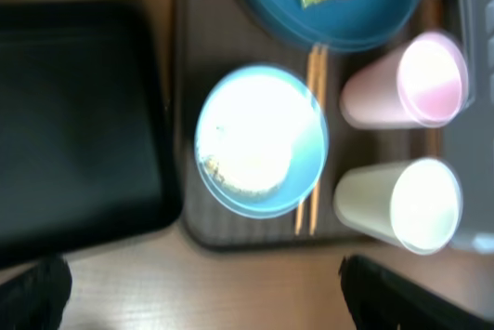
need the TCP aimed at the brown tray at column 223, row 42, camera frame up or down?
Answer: up
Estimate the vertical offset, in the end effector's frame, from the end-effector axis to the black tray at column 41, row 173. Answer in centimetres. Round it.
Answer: down by 4 centimeters
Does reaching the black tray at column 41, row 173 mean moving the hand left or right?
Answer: left
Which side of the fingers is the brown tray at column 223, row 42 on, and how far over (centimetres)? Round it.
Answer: right by 2 centimeters
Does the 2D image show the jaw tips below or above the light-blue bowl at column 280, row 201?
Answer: below
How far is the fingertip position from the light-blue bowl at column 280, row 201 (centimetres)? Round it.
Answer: 19 centimeters
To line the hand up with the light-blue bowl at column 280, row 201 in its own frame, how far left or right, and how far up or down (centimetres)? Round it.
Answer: right by 7 centimeters; down by 8 centimeters
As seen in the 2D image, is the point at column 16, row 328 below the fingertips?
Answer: yes
